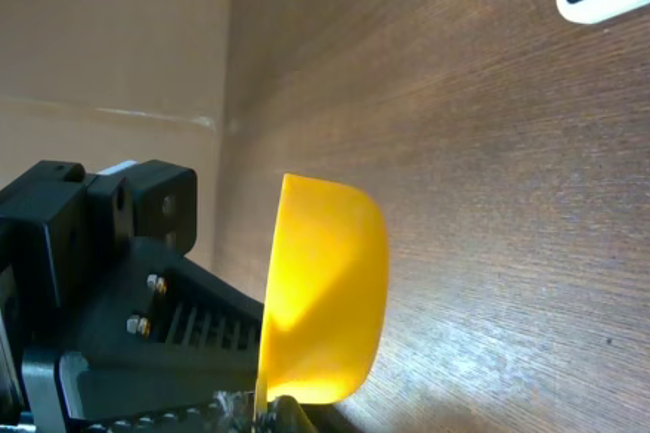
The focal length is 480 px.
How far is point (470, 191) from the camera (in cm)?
26.0
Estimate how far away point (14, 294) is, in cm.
11.6
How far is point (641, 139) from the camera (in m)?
0.17
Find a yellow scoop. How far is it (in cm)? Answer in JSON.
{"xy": [327, 278], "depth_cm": 10.5}
